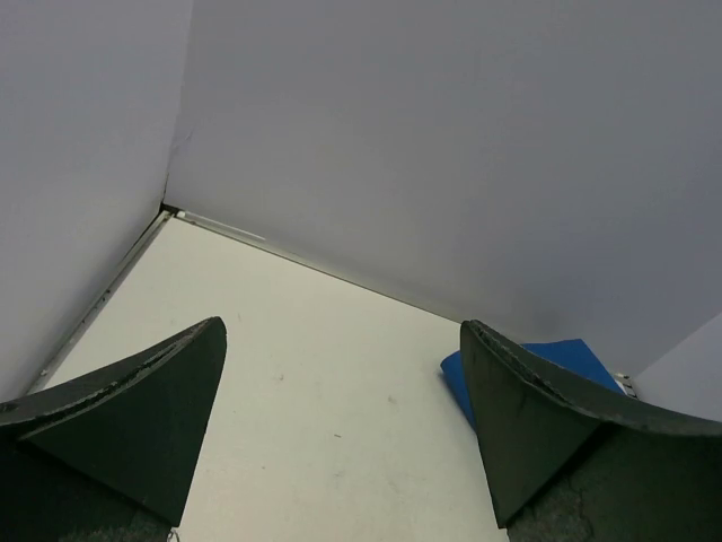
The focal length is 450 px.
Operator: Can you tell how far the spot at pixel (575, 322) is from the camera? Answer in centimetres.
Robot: I'd estimate 102 centimetres.
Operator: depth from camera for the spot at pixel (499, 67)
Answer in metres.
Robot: The depth is 0.67 metres.
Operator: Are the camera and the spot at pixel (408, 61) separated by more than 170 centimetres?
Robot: nope
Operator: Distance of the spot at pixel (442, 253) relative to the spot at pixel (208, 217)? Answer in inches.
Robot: Straight line: 19 inches.
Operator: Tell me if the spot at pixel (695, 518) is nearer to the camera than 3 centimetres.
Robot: nope
